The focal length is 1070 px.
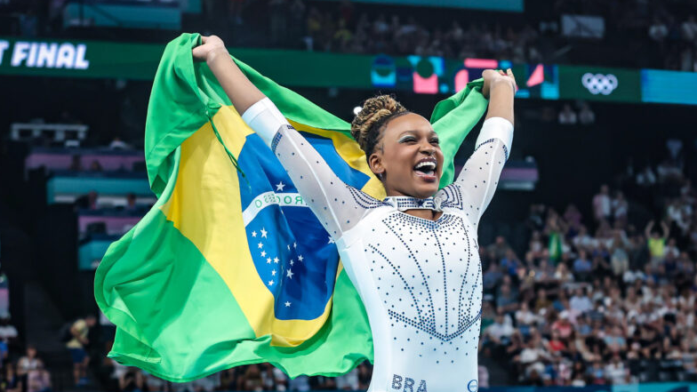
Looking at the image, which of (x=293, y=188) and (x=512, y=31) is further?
(x=512, y=31)

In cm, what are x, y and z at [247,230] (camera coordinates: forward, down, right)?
(546, 18, -51)

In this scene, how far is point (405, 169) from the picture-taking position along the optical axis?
4.34 metres

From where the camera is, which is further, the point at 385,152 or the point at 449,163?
the point at 449,163

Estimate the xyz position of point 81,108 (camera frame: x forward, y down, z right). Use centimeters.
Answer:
(2350, -193, -585)

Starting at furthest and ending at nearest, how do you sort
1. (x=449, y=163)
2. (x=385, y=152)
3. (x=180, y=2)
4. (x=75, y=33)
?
(x=180, y=2) → (x=75, y=33) → (x=449, y=163) → (x=385, y=152)

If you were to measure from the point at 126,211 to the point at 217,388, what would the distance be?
16.6 ft

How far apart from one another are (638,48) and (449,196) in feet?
65.1

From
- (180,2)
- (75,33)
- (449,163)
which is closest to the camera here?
(449,163)

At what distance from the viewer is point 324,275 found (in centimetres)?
527

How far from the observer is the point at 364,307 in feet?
15.9

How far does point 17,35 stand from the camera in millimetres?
19558

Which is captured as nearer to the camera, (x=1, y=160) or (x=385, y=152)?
(x=385, y=152)

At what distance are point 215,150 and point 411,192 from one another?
5.34 feet

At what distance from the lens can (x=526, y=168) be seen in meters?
23.9

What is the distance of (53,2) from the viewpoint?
872 inches

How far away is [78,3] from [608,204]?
11.7 m

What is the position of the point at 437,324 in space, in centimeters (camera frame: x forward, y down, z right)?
(419, 51, 35)

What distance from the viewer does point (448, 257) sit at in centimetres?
427

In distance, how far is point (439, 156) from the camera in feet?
14.6

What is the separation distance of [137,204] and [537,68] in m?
8.29

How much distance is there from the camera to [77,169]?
19678mm

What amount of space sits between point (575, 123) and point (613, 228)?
4130 mm
